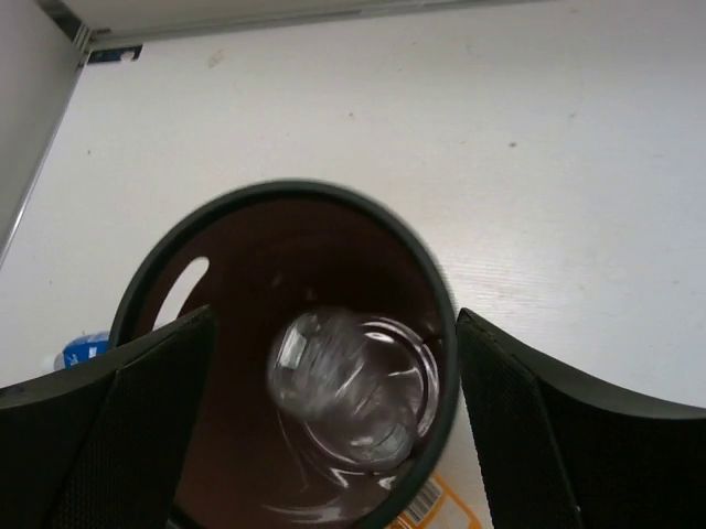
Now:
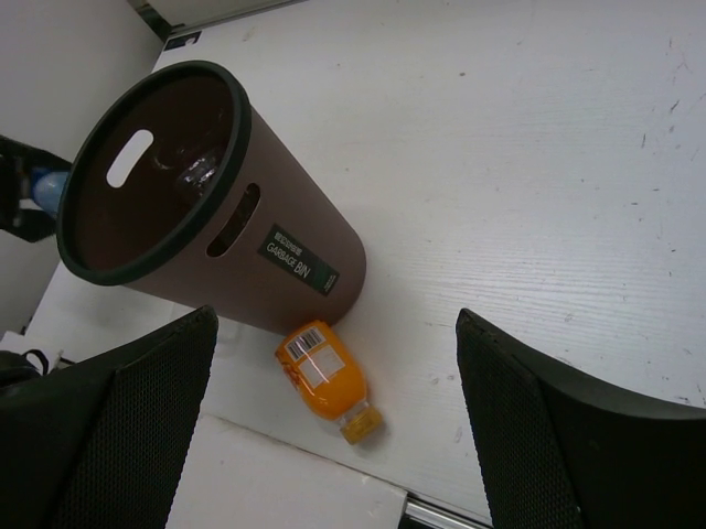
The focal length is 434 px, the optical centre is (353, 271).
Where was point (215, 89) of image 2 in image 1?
[340, 221]
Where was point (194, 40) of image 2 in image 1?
[134, 55]
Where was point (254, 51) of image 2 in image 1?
[228, 81]
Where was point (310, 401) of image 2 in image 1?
out of view
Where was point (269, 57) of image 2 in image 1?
[252, 93]
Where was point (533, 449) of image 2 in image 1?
on the gripper
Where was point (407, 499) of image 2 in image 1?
out of view
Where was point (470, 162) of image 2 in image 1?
[544, 251]
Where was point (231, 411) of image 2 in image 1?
out of view
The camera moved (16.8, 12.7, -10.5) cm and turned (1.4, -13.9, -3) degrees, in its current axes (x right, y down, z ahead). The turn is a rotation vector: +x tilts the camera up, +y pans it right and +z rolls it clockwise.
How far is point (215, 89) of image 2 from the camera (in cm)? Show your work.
In image 1: (340, 221)
Lens distortion: small
Corrected for the turn = (340, 221) rotated by (-1.4, 13.9, 3) degrees = (449, 233)
Disparity in x = 449 - 215 = 234 px
Pixels from centre = 449 - 353 = 96 px
Depth = (focal length * move right - pixels from centre * move ahead) / disparity = (434 * 16.8 - 96 * (-10.5)) / 234 = (7291.2 - (-1008)) / 234 = 8299.2 / 234 = 35.5 cm
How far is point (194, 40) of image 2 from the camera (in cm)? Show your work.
In image 1: (134, 55)
Lens distortion: small
Corrected for the turn = (134, 55) rotated by (-1.4, 13.9, 3) degrees = (265, 77)
Disparity in x = 265 - 194 = 71 px
Pixels from centre = 265 - 353 = -88 px
Depth = (focal length * move right - pixels from centre * move ahead) / disparity = (434 * 16.8 - (-88) * (-10.5)) / 71 = (7291.2 - 924) / 71 = 6367.2 / 71 = 89.7 cm
